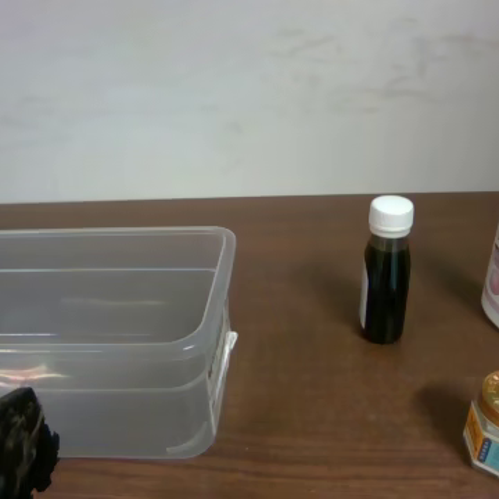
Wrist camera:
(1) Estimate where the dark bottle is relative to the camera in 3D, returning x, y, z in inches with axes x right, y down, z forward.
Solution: (3.6, -0.8, 12.1)
